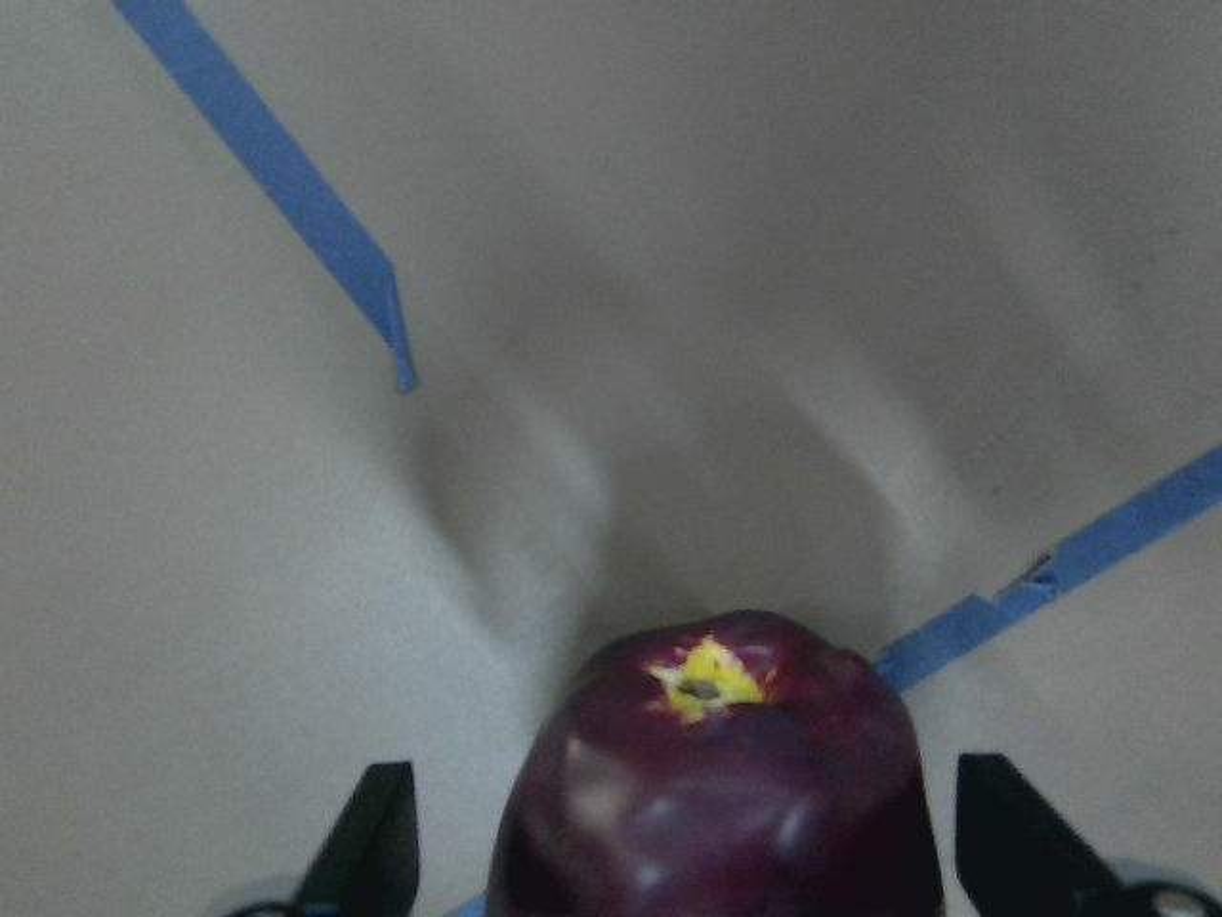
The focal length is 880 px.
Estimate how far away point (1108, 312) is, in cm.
15.0
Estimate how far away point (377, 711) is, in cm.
18.0
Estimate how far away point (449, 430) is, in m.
0.163
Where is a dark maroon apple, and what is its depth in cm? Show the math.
Position in the image: (722, 768)
Edges: (524, 764), (919, 764)
Size in pixels = 919 - 524 = 395 px
Actual size ≈ 6.6 cm
Depth = focal length * actual size / size in pixels = 880 * 6.6 / 395 = 14.7 cm
